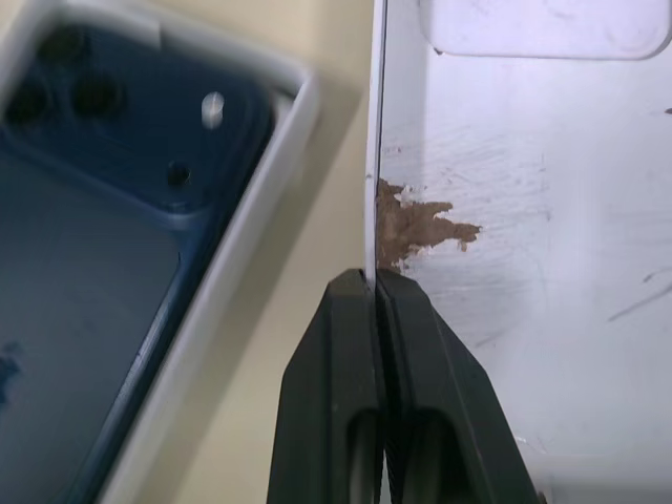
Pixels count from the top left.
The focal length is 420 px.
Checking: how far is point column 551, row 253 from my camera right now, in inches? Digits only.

4.3

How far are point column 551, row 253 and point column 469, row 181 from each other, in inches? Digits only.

1.1

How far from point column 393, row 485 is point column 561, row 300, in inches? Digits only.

2.8

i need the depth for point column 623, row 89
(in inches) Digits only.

4.4

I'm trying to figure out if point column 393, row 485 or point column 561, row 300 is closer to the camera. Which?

point column 393, row 485

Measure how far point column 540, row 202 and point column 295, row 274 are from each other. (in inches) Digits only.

2.7

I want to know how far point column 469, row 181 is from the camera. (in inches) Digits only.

4.4

